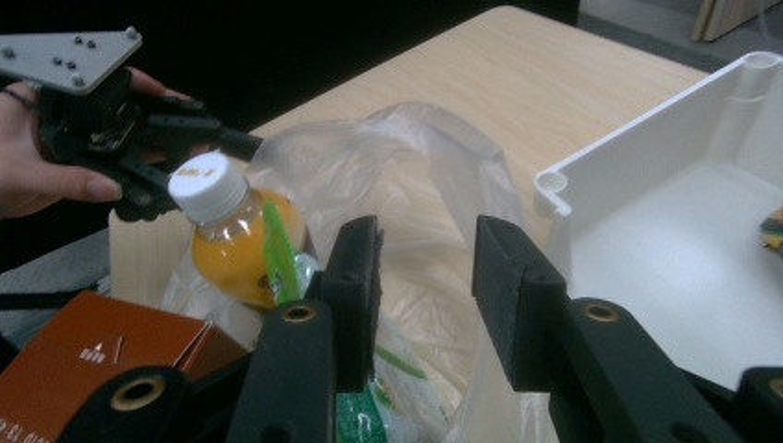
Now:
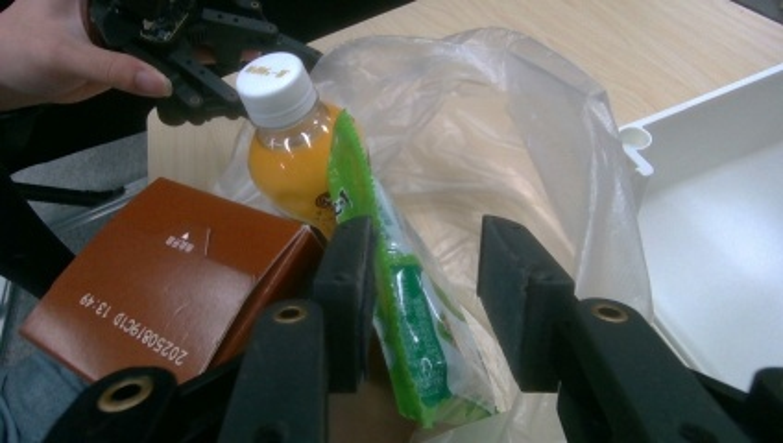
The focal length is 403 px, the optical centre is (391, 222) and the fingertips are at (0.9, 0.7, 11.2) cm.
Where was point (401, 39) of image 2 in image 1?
[327, 124]
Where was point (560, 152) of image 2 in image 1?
[471, 210]
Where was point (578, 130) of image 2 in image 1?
[478, 190]
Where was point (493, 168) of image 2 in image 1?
[440, 224]
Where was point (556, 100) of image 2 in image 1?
[462, 164]
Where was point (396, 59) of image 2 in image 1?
[327, 141]
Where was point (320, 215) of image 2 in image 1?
[265, 295]
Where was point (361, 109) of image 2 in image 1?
[302, 189]
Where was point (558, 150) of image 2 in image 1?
[469, 208]
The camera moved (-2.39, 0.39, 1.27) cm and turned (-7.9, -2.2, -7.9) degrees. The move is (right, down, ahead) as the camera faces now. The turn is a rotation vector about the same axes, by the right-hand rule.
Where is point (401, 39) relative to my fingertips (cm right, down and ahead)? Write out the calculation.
Match in image 1: (327, 124)
Lens distortion: small
With the camera's turn undone = (327, 124) rotated by (7.9, 2.2, 7.9) degrees = (359, 56)
Disparity in x = 359 - 401 = -42 px
Pixels from centre = 359 - 391 = -32 px
Depth = (focal length × move right - pixels from centre × move ahead) / disparity = (403 × (-2.39) - (-32) × 1.27) / (-42) = (-963.17 - (-40.64)) / (-42) = -922.53 / (-42) = 22.0 cm
Right of the camera = (x - centre x) × depth / focal length = (401 - 391) × 22.0 / 403 = 0.5 cm
Down from the camera = (y - centre y) × depth / focal length = (39 - 222) × 22.0 / 403 = -10.0 cm
Offset = (right, down, depth) - fingertips = (0.5, -10.0, 22.0) - (0.9, 0.7, 11.2) = (-0.4, -10.7, 10.8) cm
Between the fingers? no
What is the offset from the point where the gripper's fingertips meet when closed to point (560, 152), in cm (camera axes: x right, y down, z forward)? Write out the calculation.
Match in image 1: (471, 210)
Lens distortion: small
With the camera's turn undone = (471, 210) rotated by (7.9, 2.2, 7.9) degrees = (493, 166)
Disparity in x = 493 - 560 = -67 px
Pixels from centre = 493 - 391 = 102 px
Depth = (focal length × move right - pixels from centre × move ahead) / disparity = (403 × (-2.39) - 102 × 1.27) / (-67) = (-963.17 - 129.54) / (-67) = -1092.71 / (-67) = 16.3 cm
Right of the camera = (x - centre x) × depth / focal length = (560 - 391) × 16.3 / 403 = 6.8 cm
Down from the camera = (y - centre y) × depth / focal length = (152 - 222) × 16.3 / 403 = -2.8 cm
Offset = (right, down, depth) - fingertips = (6.8, -2.8, 16.3) - (0.9, 0.7, 11.2) = (5.9, -3.5, 5.1) cm
Between the fingers? no
